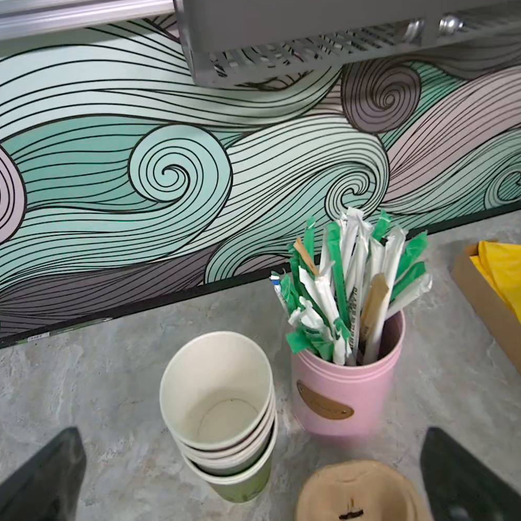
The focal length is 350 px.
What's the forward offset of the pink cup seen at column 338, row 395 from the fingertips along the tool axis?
15.8 cm
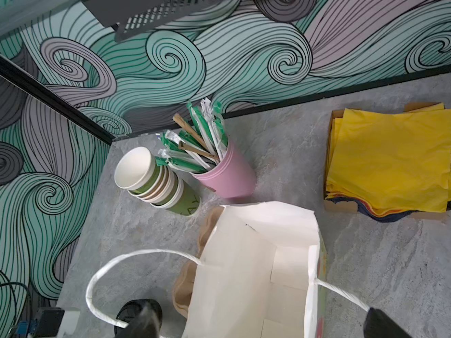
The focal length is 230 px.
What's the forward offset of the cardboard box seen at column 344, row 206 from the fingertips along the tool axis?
32.4 cm
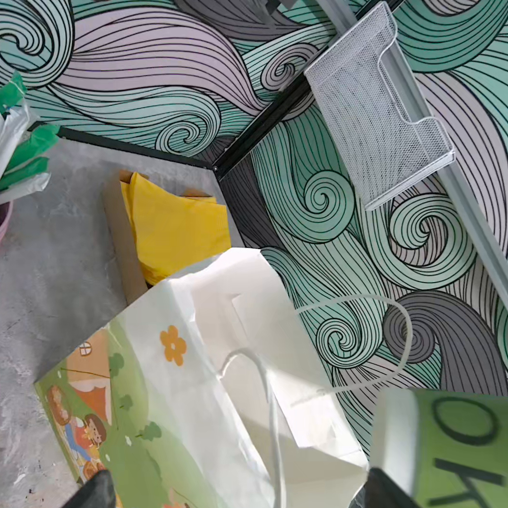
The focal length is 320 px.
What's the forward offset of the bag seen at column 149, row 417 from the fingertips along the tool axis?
12.1 cm
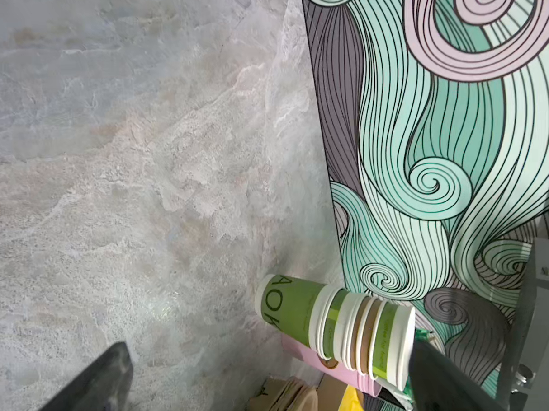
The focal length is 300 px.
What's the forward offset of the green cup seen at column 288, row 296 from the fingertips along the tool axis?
24.4 cm
